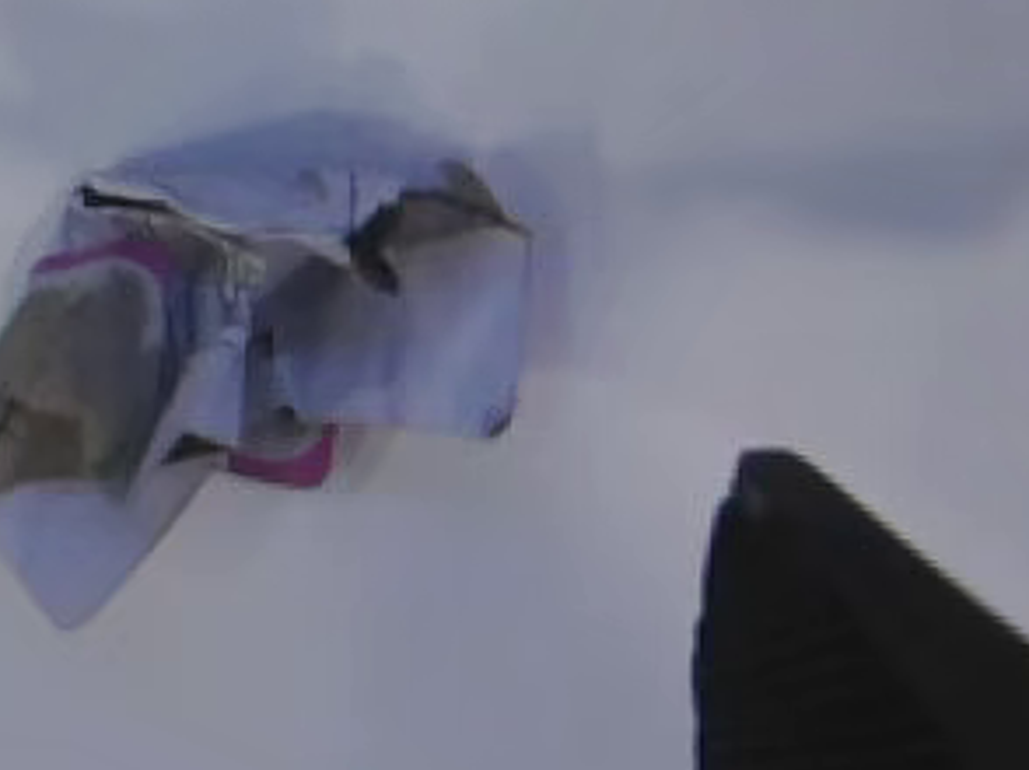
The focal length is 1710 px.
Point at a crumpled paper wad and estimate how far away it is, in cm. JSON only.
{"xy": [229, 358], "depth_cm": 15.6}
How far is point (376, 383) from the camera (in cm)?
16.8
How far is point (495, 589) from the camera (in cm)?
18.5
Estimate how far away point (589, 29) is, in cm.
17.1
